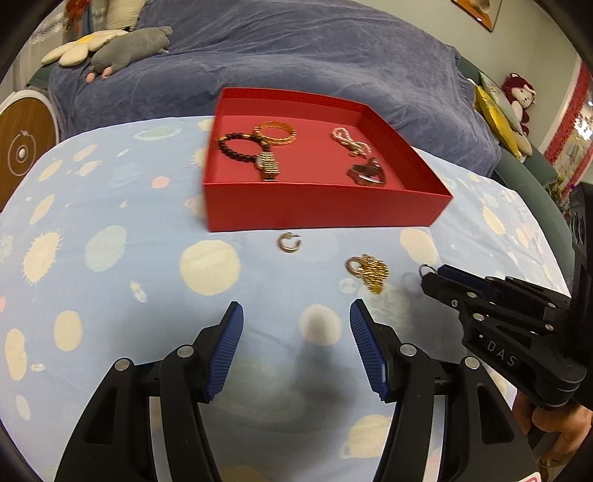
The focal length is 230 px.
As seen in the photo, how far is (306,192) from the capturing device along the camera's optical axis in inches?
6.35

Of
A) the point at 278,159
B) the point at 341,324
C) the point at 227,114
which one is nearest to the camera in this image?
the point at 341,324

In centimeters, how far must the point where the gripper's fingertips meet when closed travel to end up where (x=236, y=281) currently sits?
5.2

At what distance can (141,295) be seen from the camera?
0.437 ft

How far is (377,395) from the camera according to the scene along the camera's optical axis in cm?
12.5

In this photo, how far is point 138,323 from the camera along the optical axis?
0.400 ft

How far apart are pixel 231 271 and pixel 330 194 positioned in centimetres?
9.2

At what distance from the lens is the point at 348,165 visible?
0.904 ft

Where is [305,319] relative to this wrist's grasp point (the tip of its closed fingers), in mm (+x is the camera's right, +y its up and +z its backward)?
(5, -13, -20)

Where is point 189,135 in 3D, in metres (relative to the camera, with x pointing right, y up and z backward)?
(-0.146, 0.155, -0.259)

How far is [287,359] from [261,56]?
1024mm

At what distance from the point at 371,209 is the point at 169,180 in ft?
0.655

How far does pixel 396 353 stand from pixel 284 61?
3.093 feet

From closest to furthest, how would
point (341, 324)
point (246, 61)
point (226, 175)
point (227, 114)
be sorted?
point (341, 324) → point (226, 175) → point (227, 114) → point (246, 61)

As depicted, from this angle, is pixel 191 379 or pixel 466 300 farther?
pixel 466 300

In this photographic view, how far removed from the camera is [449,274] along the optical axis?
15.8 cm

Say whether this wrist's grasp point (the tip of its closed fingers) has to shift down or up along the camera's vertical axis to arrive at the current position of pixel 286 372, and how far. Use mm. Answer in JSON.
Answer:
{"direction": "down", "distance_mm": 41}

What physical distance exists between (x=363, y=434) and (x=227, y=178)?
246 mm

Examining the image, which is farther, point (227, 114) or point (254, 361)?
point (227, 114)

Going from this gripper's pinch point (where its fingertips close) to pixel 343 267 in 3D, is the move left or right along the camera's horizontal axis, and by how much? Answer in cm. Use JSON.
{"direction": "right", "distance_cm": 3.7}

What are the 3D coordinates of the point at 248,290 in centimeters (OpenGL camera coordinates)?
(-3.4, -2.8, -15.5)

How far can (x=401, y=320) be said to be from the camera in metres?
0.163

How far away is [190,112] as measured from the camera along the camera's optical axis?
0.631 m

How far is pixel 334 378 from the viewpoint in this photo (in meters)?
0.130

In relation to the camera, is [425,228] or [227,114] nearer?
[425,228]

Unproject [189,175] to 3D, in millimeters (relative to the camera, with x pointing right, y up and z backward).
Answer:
(-112, 76, -211)

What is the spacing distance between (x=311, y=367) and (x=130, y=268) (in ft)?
0.492
